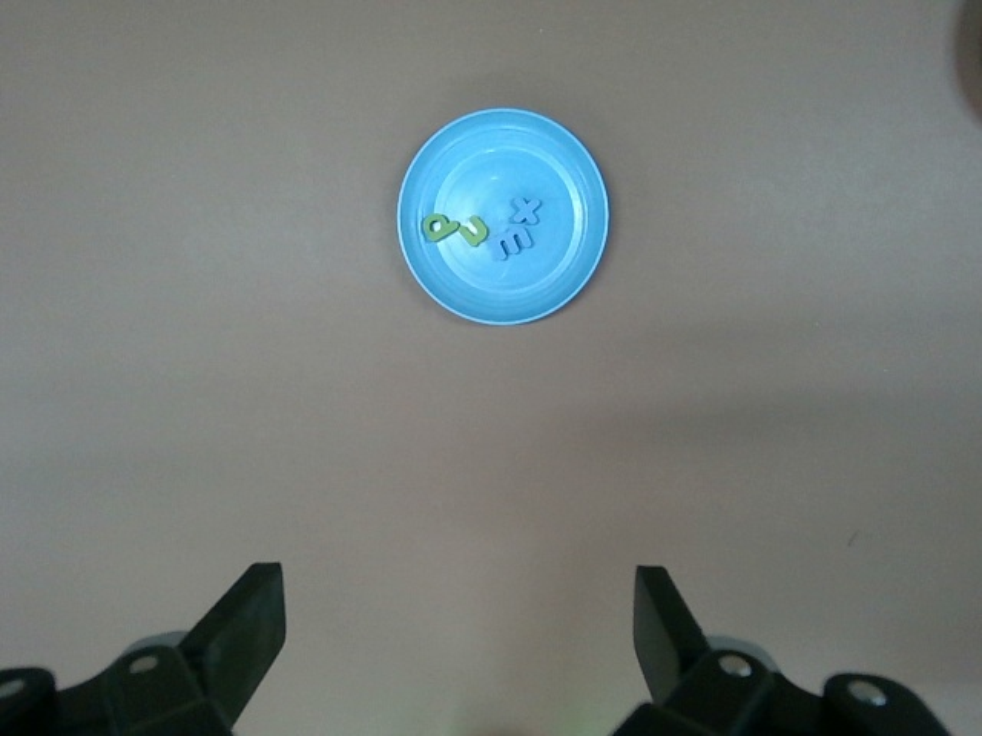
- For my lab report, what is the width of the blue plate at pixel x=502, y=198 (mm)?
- 199 millimetres
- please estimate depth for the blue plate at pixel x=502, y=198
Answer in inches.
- 22.7 inches
